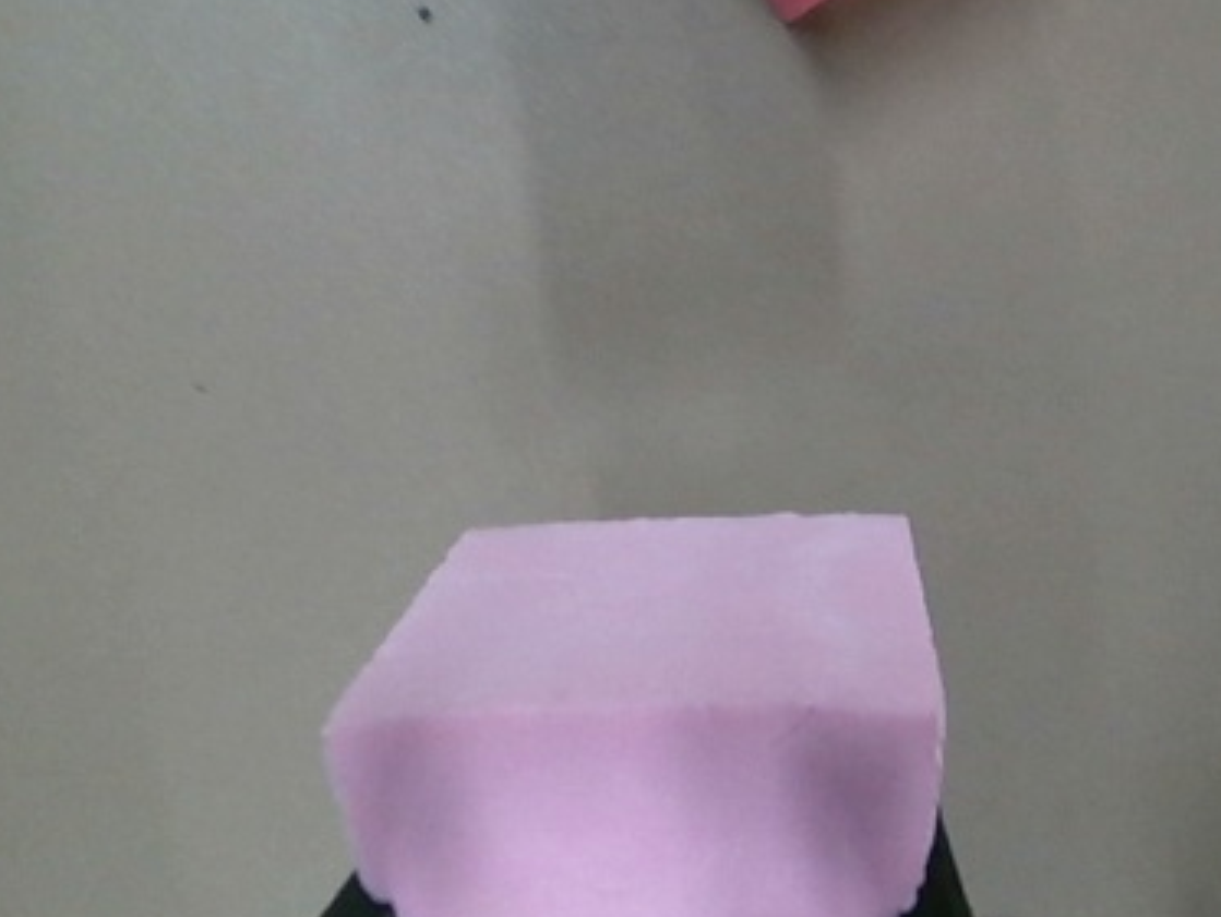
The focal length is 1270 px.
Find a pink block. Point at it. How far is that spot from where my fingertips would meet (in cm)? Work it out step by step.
Where the fingertips would meet: at (664, 853), depth ≈ 16.4 cm
Pink block: at (633, 761), depth ≈ 12.3 cm
Forward = object depth - fingertip depth = 12.3 - 16.4 = -4.1 cm
Right of the fingertips ≈ 0.0 cm
Down from the fingertips ≈ -2.4 cm
Straight-line distance = √(forward² + right² + down²) = √((-4.1)² + 0.0² + (-2.4)²) = 4.8 cm
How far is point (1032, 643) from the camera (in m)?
0.31
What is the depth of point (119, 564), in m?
0.28
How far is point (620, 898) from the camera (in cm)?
12.6
